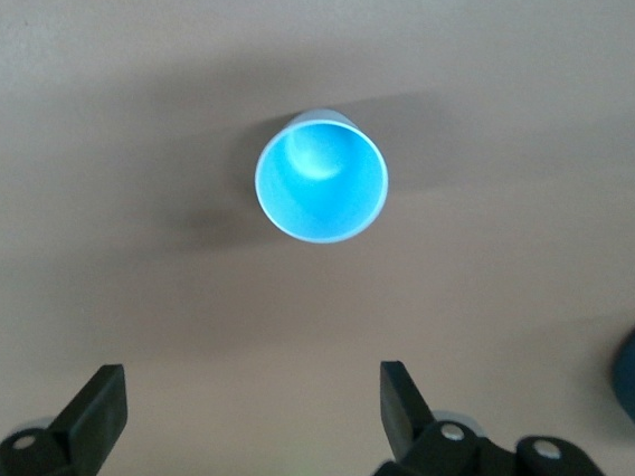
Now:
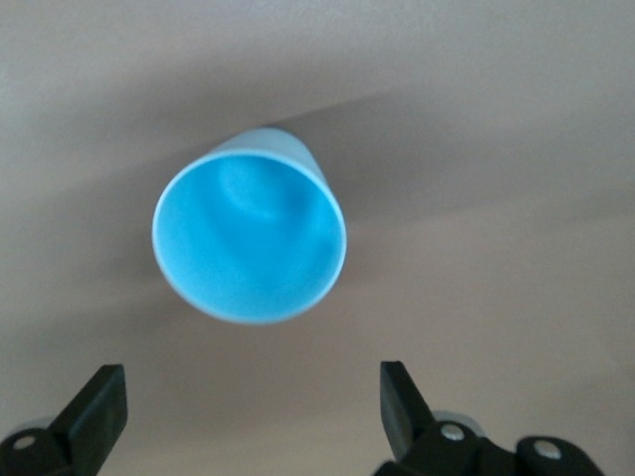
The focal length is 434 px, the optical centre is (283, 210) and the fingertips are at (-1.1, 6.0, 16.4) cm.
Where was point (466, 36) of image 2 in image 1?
[477, 53]
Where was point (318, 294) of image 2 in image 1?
[356, 227]
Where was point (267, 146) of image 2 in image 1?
[339, 119]
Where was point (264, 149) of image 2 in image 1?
[338, 121]
